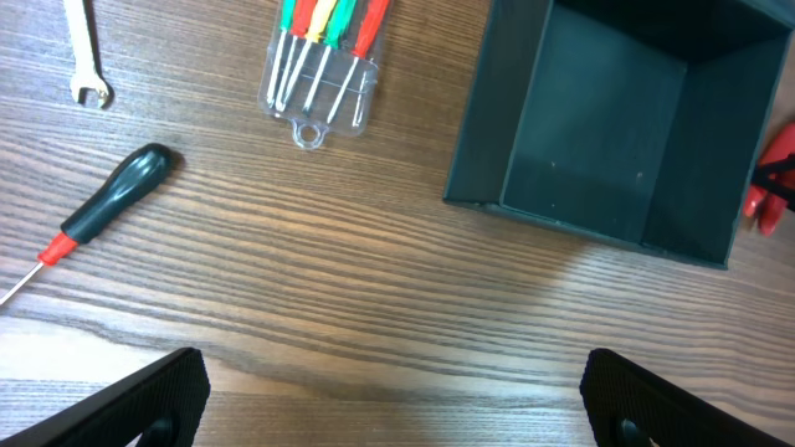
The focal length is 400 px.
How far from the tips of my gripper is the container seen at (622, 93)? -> approx. 34.7 centimeters
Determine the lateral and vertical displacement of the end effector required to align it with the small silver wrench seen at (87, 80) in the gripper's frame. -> 18.7 centimeters left, then 4.5 centimeters up
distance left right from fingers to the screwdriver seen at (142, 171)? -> 15.3 centimeters left
